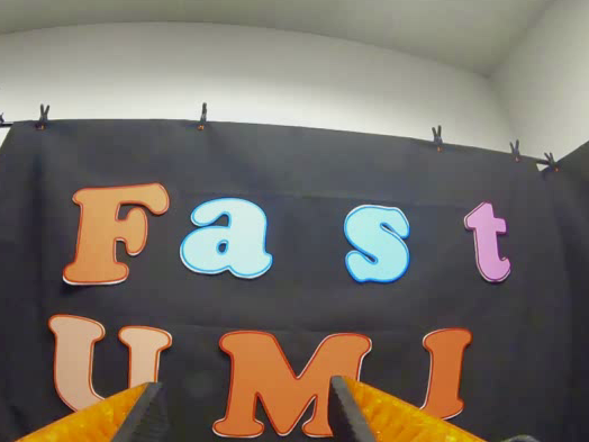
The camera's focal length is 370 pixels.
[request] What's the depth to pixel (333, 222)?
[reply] 86.0 cm.
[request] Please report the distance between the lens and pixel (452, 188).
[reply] 95.5 cm.
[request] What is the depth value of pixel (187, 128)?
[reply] 93.7 cm.
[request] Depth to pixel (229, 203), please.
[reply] 84.6 cm.
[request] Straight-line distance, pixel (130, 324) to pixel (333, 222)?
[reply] 54.0 cm.
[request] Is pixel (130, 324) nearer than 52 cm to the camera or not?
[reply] No.
